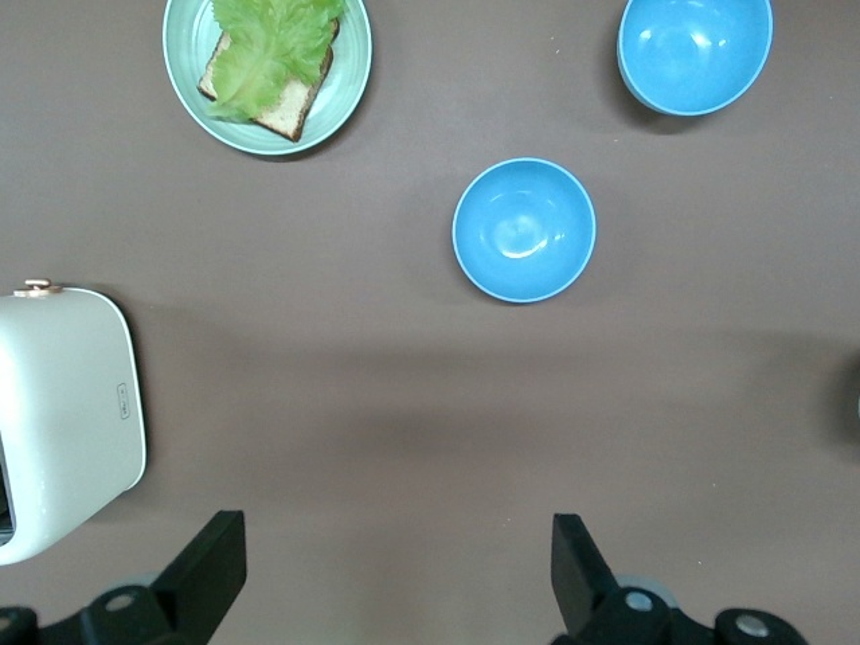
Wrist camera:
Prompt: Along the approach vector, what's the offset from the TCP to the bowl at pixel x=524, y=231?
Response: 37.4 centimetres

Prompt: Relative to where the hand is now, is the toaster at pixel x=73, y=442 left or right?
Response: left

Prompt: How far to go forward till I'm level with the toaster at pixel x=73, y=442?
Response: 28.8 centimetres

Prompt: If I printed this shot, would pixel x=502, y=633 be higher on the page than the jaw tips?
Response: no

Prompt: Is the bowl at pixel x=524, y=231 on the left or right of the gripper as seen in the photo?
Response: right

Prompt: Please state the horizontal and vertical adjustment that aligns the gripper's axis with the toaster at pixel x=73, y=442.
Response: 31.0 centimetres left, then 6.5 centimetres down

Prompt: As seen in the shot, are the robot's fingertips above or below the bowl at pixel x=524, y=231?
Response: below

